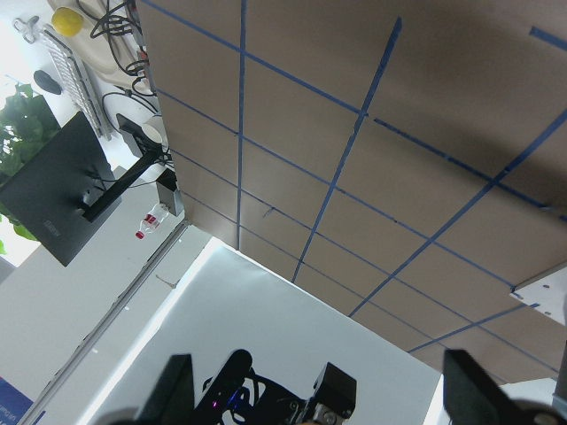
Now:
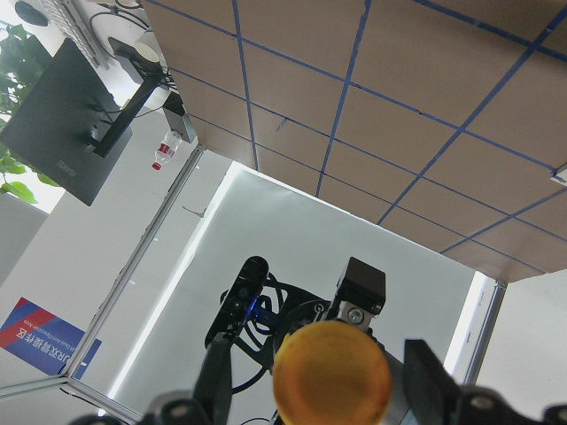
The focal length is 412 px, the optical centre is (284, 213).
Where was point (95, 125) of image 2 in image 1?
[88, 190]
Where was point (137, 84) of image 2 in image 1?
[136, 157]
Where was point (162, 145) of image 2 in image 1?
[149, 216]
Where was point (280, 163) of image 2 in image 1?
[261, 247]
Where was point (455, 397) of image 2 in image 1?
on the gripper
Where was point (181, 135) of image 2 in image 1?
[168, 208]
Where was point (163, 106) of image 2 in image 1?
[157, 180]
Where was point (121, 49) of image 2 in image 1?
[128, 125]
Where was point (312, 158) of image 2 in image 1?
[292, 247]
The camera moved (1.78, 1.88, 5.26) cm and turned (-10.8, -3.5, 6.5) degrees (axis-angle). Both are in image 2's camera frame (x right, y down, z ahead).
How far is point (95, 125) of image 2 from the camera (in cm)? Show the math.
Same point in image 1: (88, 190)
Lens distortion: small
Corrected for the turn = (88, 190) rotated by (10.8, 3.5, -6.5) degrees = (108, 133)
Shift in x = 108 − 95 = 13 px
Pixels from centre = 108 − 284 = -176 px
Depth = (focal length × move right − pixels from centre × move ahead) / shift = (412 × 1.78 − (-176) × 5.26) / 13 = (733.36 − (-925.76)) / 13 = 1659.12 / 13 = 127.6 cm
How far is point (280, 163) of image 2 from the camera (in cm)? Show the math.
Same point in image 1: (261, 247)
Lens distortion: small
Corrected for the turn = (261, 247) rotated by (10.8, 3.5, -6.5) degrees = (286, 170)
Shift in y = 170 − 163 = 7 px, too small to triangulate
Estimated depth ≈ 135.0 cm
